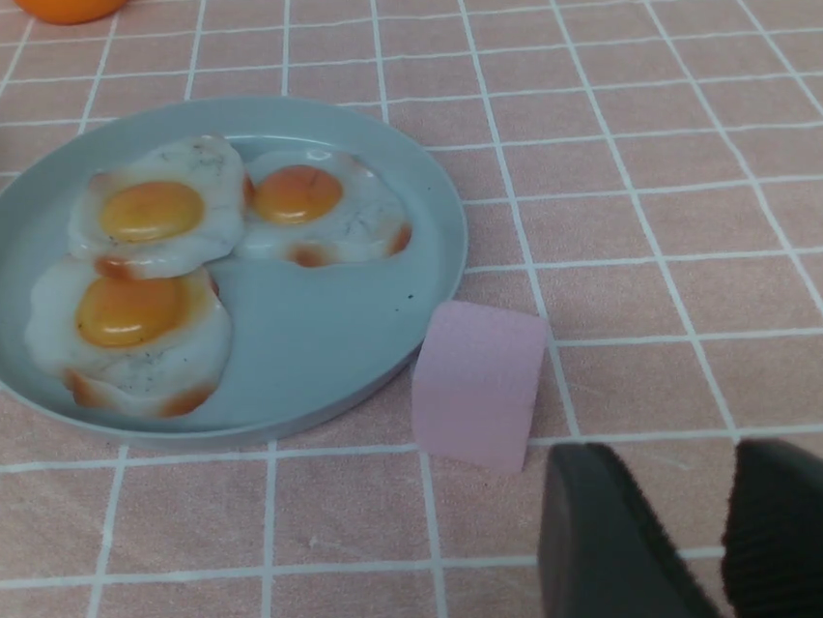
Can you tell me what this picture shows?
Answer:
A blue-grey plate holding three fried eggs that look like toys sits beside a small pink block on a grid-patterned surface, with dark gripper fingers at the lower right and part of something orange at the top left.
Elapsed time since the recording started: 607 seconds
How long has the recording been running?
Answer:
It has been running for 607 seconds.
the depth at the small pink block located at (478, 383)? (Unit: millimeters)
Answer:
Its depth is about 248 millimeters.
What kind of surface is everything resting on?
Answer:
Everything rests on a pinkish-beige surface with a grid of pale lines.
will need to grip the small pink block located at (478, 383), how wide is it
(Unit: millimeters)
Answer:
Just about 36 millimeters.
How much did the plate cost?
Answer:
Can't tell from the photo.
